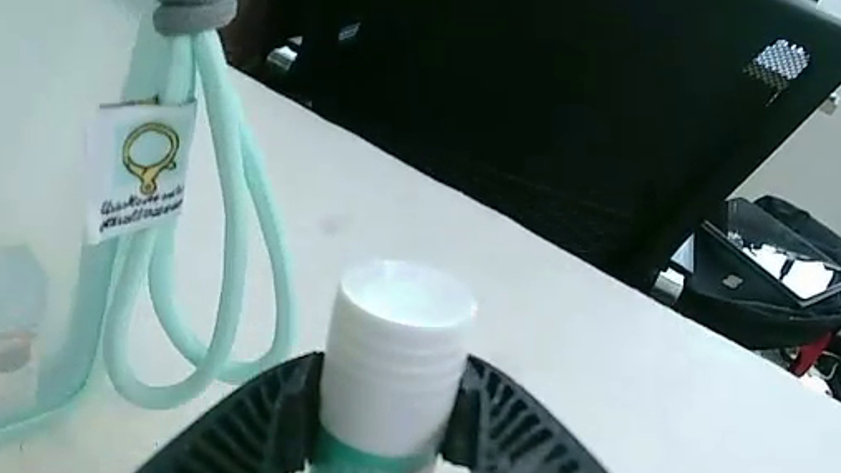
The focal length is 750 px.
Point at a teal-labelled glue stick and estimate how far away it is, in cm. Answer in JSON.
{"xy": [397, 351], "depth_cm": 11.4}
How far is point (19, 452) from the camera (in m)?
0.238
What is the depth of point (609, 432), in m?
0.367
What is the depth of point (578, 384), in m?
0.387
